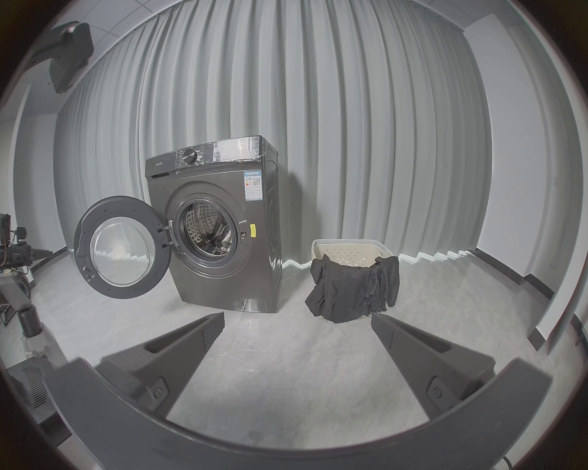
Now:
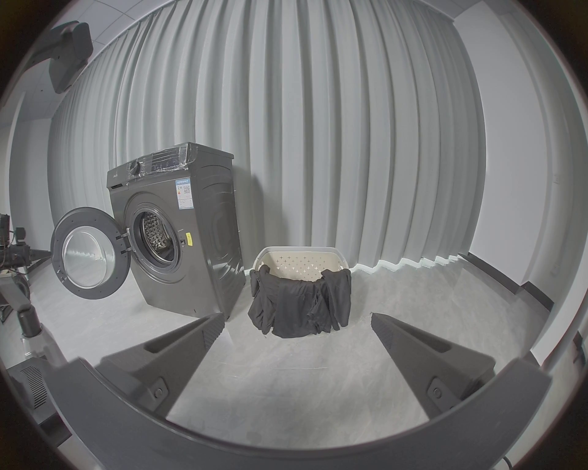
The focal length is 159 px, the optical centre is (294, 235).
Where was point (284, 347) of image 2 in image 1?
[336, 332]
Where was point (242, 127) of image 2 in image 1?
[281, 126]
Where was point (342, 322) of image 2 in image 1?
[391, 303]
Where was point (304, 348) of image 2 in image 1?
[354, 331]
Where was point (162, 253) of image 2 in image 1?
[205, 248]
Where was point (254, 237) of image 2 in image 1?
[289, 232]
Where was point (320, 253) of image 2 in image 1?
[363, 245]
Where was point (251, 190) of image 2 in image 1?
[288, 187]
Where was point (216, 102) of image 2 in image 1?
[253, 99]
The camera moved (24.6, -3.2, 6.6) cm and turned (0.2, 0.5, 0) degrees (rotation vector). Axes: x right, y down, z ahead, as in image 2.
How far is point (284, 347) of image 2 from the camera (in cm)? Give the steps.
Same point in image 1: (336, 332)
Lens distortion: too large to triangulate
Depth: about 62.8 cm
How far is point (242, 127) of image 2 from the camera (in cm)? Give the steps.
Same point in image 1: (281, 126)
Lens distortion: too large to triangulate
Depth: about 90.0 cm
